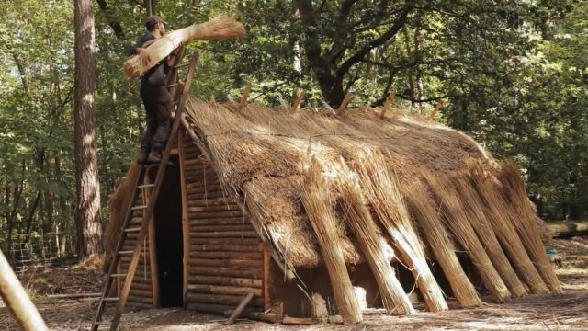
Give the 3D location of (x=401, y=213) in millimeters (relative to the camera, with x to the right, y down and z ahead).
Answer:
(1318, 589, 8172)

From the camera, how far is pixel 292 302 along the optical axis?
777 cm

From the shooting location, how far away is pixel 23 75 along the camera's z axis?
21.6 metres

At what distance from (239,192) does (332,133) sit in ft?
7.49

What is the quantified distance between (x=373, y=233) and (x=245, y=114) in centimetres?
265

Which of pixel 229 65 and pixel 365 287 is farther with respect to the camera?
pixel 229 65

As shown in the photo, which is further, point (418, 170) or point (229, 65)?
point (229, 65)

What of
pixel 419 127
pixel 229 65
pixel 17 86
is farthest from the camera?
pixel 17 86

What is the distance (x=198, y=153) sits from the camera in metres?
8.61

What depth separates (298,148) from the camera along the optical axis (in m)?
8.46

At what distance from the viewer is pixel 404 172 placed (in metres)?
8.87

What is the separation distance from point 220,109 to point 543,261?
4.85 meters

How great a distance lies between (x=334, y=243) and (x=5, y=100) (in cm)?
1533

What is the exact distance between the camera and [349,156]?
8.62m

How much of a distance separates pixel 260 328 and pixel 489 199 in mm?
4024

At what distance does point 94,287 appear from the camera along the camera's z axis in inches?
448

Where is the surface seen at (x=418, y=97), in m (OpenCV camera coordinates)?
(3.56, -1.95, 19.11)

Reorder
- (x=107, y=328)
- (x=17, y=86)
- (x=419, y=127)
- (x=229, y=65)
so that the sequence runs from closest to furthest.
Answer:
(x=107, y=328)
(x=419, y=127)
(x=229, y=65)
(x=17, y=86)

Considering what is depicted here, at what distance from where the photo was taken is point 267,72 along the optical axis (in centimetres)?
1358

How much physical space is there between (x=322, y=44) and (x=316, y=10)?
1.12 metres

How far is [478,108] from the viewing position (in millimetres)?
14016

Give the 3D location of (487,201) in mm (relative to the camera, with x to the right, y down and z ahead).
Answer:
(2709, 508, 9375)

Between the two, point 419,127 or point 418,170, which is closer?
point 418,170
